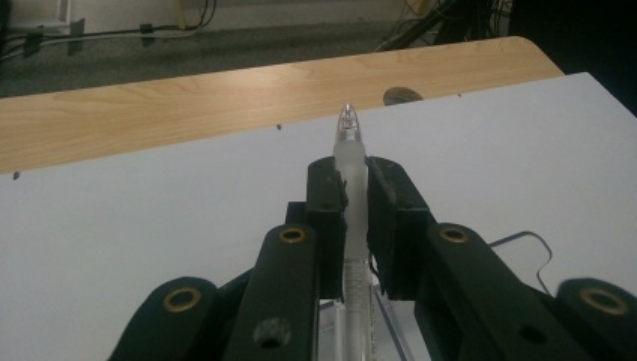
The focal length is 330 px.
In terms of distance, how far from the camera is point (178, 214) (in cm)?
23.9

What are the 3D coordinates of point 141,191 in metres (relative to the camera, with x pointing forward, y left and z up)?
(0.244, 0.133, -0.008)

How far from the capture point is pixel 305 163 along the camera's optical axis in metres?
0.278

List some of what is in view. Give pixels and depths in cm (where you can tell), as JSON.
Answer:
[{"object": "clear pen", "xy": [350, 161]}, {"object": "organizer", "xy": [526, 241], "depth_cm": 26.7}]

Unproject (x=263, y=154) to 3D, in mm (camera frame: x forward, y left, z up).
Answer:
(277, 46, 22)

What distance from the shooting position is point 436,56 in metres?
0.415

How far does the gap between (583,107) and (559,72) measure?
0.293 feet

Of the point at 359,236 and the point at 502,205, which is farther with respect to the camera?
the point at 502,205

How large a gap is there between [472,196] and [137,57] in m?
1.381

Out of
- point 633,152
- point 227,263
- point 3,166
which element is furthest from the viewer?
point 633,152

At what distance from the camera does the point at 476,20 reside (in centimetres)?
123.5

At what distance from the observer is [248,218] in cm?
24.5

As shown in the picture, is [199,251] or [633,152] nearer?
[199,251]

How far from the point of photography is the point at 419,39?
1.431 m

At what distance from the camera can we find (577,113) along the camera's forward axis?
362mm

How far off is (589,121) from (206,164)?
0.406m

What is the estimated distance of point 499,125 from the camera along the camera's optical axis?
0.335 meters

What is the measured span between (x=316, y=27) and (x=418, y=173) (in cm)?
143.1
